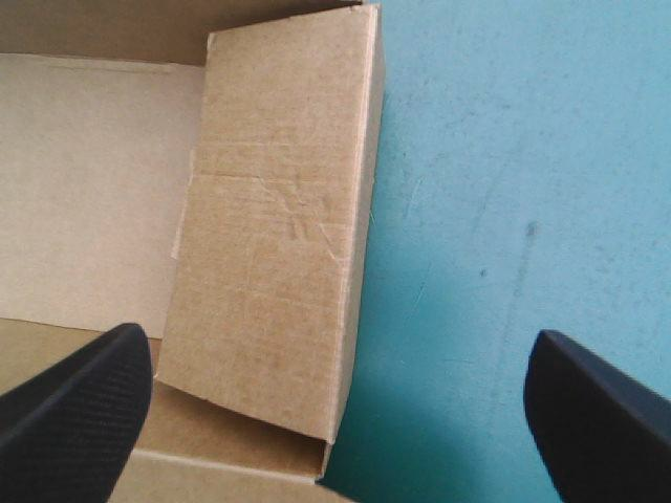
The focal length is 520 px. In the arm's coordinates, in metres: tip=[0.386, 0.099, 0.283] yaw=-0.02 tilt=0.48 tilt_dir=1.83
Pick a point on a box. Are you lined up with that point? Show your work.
Box: pixel (136, 135)
Spot straight below the gripper: (379, 313)
Gap right in the picture ≈ -0.156 m
Gap up in the picture ≈ 0.111 m
Picture right, in the arm's axes = (cos(yaw), sin(yaw)) = (cos(-0.02), sin(-0.02)) = (1.000, -0.020)
Picture up, in the arm's axes = (-sin(yaw), cos(yaw)) = (0.020, 1.000)
Move = gap right × picture right + gap up × picture up = -0.156 × (1.000, -0.020) + 0.111 × (0.020, 1.000) = (-0.154, 0.114) m
Goal = tip + move = (0.386, 0.099) + (-0.154, 0.114) = (0.232, 0.213) m
Distance to move = √((-0.154)² + 0.114²) = 0.192 m
Lined up (within 0.02 m)? 0.192 ≥ 0.02, so no
